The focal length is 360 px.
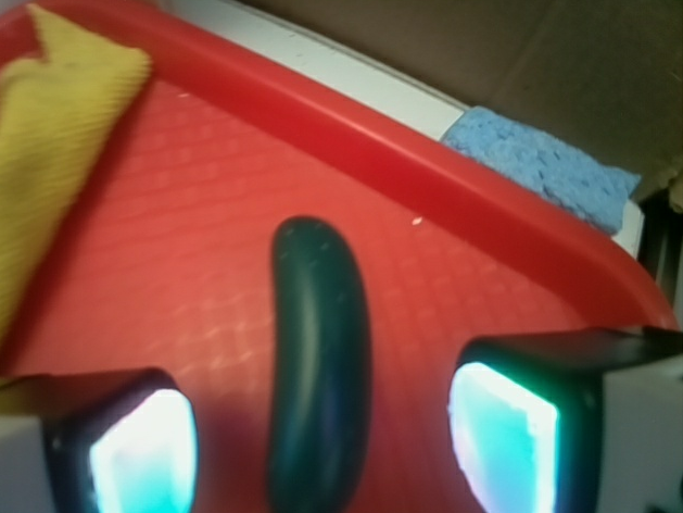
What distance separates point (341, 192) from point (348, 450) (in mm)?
77

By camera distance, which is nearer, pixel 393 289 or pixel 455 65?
pixel 393 289

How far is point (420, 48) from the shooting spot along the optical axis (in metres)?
0.14

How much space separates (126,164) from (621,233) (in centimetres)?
18.1

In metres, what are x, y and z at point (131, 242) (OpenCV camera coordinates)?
(-0.063, -0.004, 0.104)

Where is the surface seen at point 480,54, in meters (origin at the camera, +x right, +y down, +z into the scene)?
(0.052, -0.075, 0.131)

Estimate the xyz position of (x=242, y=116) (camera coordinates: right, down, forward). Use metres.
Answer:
(-0.035, -0.049, 0.124)

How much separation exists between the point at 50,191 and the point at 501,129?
0.14m

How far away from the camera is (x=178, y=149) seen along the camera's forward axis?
0.386 feet

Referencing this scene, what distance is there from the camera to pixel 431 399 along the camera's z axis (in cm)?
10.0

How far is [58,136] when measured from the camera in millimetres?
93

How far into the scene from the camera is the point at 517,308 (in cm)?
11.4

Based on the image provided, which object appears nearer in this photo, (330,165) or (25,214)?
(25,214)

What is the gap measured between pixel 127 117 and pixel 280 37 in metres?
0.07

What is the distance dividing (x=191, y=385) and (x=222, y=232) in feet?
0.15

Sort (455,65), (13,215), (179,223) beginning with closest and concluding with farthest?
1. (13,215)
2. (179,223)
3. (455,65)

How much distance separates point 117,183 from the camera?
11.0cm

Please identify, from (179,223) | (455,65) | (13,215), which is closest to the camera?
(13,215)

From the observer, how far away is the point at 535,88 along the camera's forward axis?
13.0 cm

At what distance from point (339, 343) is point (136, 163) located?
0.09 m

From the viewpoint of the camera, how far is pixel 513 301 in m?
0.11

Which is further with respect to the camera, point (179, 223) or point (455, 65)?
point (455, 65)

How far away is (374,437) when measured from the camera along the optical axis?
95mm
